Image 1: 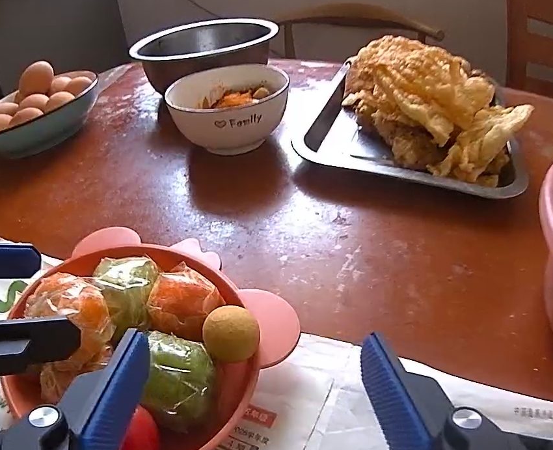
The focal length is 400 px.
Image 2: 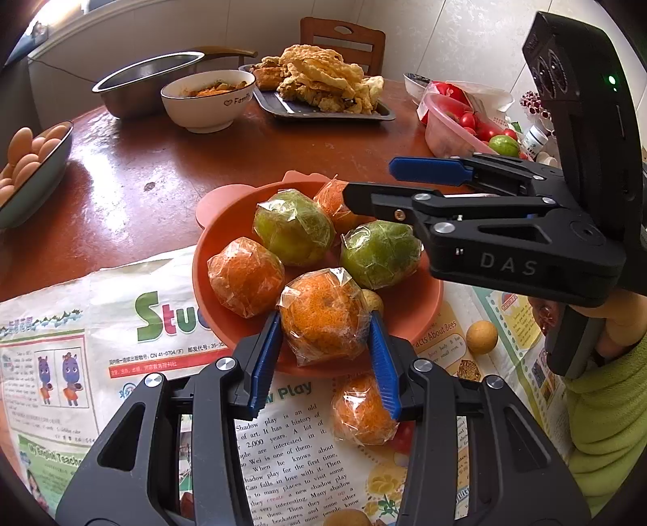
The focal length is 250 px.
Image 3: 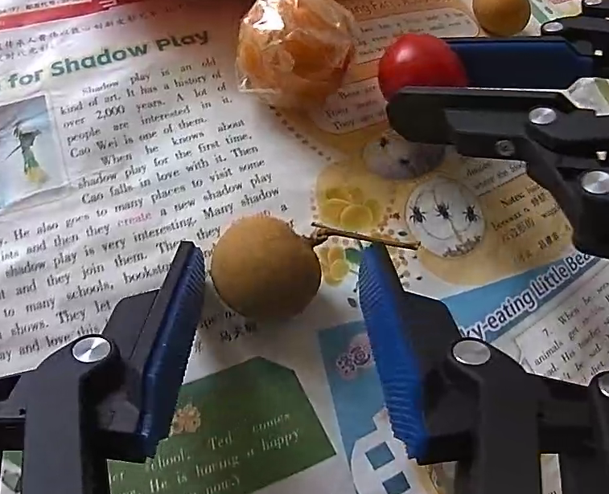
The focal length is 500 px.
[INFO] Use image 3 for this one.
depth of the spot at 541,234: 16 cm.
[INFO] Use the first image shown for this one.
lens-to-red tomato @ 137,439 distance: 13 cm.
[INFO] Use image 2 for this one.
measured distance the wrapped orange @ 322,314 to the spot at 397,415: 5 cm.
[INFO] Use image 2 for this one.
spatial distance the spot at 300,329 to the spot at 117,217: 19 cm.
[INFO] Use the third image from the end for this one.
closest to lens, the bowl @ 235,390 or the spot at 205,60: The bowl @ 235,390.
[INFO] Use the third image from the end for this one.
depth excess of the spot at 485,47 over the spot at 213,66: 56 cm.
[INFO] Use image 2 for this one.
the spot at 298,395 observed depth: 12 cm.
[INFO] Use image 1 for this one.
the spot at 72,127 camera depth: 43 cm.
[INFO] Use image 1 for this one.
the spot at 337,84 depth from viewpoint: 43 cm.
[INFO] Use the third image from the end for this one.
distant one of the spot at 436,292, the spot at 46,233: The spot at 46,233.
